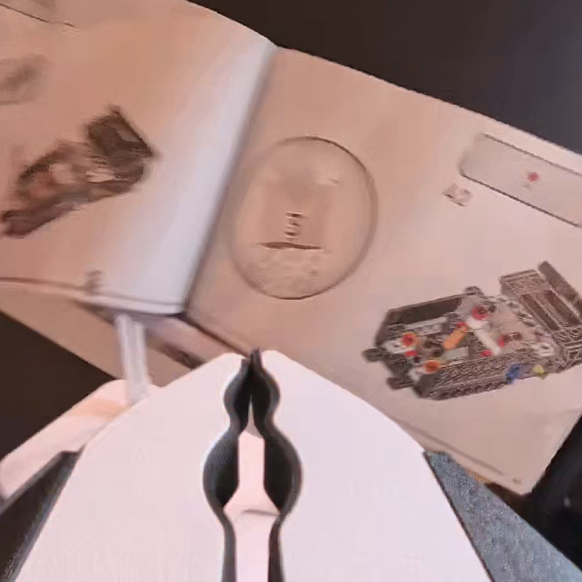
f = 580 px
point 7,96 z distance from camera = 0.316 metres
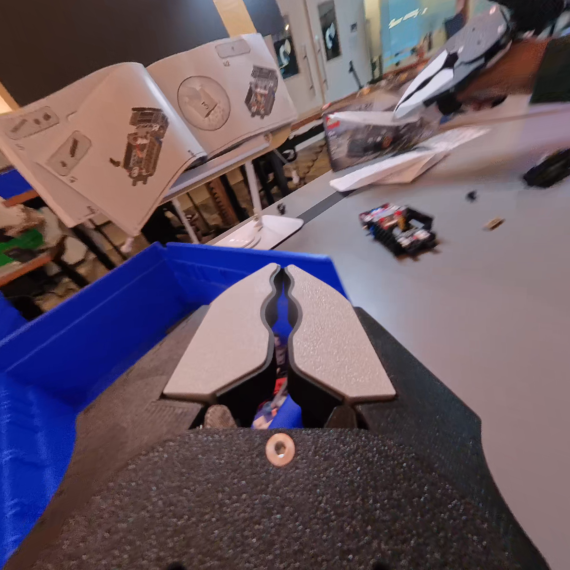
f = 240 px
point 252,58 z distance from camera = 0.355 metres
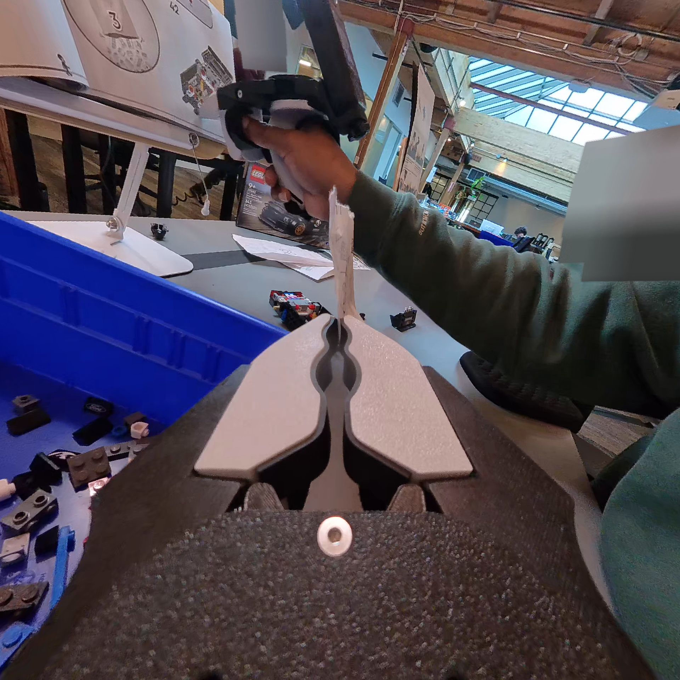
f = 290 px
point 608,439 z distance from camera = 1.815 metres
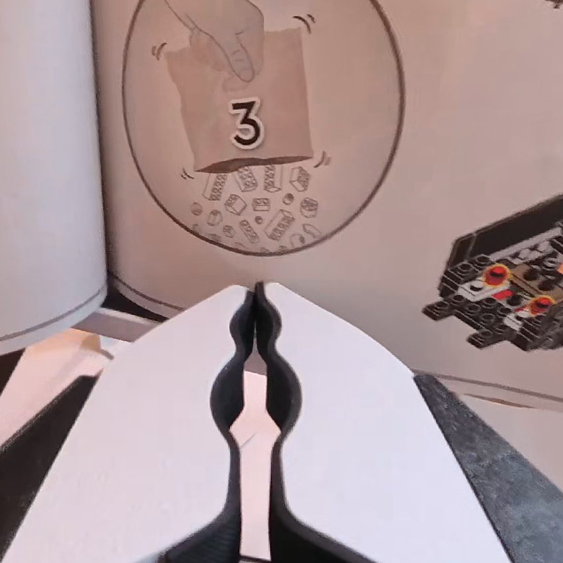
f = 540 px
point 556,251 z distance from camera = 0.132 metres
